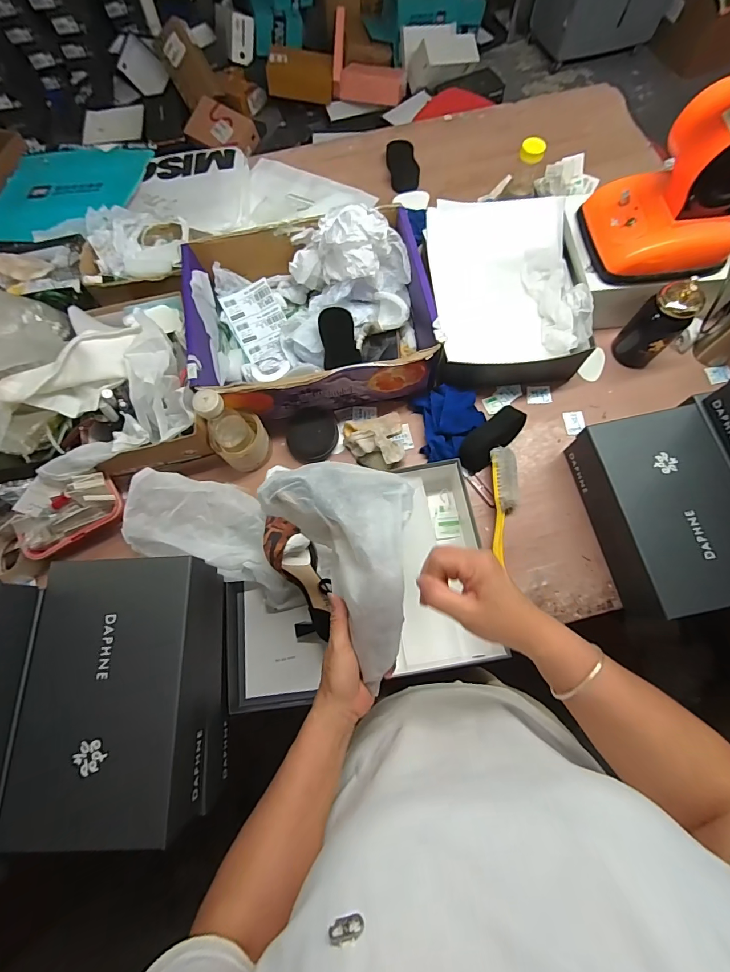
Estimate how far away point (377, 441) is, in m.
0.707
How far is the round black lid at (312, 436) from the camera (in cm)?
73.1
